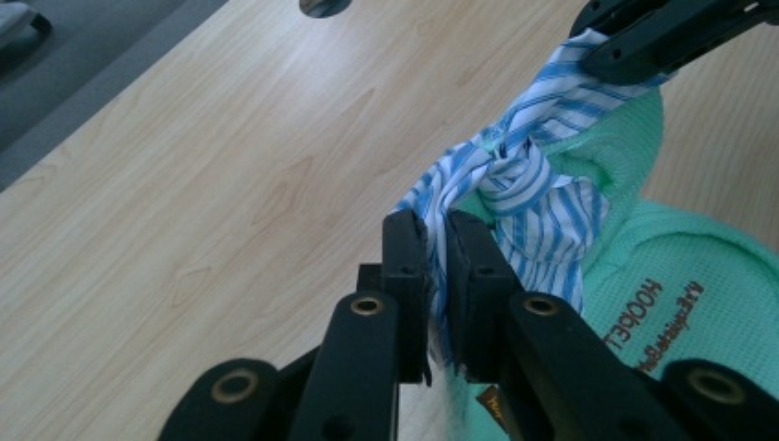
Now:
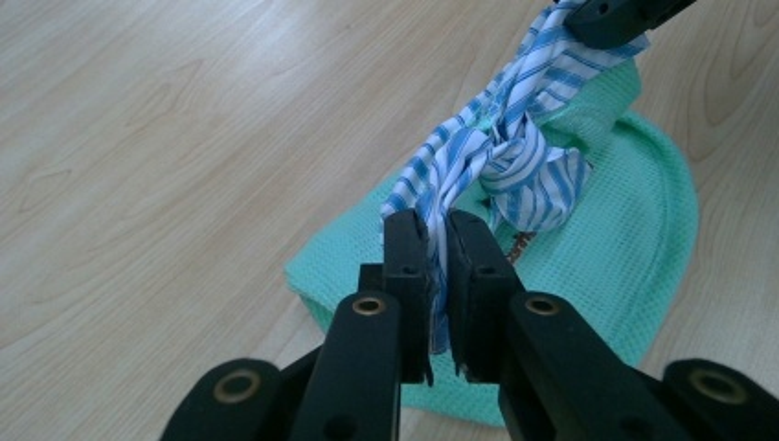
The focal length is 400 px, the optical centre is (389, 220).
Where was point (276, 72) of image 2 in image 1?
[381, 170]
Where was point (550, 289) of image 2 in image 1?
hidden
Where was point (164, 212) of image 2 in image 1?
[295, 311]
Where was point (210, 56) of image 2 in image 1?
[319, 153]
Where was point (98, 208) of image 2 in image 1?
[237, 305]
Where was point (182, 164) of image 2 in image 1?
[306, 264]
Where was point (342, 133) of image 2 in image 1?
hidden
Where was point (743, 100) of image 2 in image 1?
out of view
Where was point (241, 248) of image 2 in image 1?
hidden
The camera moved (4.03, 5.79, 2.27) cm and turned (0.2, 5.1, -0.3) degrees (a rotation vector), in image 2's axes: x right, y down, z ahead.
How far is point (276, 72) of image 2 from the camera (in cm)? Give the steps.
Same point in image 1: (381, 170)
Lens distortion: small
Corrected for the turn = (381, 170) rotated by (-0.2, -5.1, 0.3) degrees = (345, 171)
Disparity in y = 171 - 72 = 99 px
Pixels from centre = 171 - 220 = -49 px
Depth = (focal length * move down - pixels from centre * move ahead) / disparity = (400 * 5.79 - (-49) * 2.27) / 99 = (2316 - (-111.23)) / 99 = 2427.23 / 99 = 24.5 cm
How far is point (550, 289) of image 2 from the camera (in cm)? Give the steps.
Same point in image 1: hidden, so can't triangulate
Depth by eye ≈ 17.5 cm
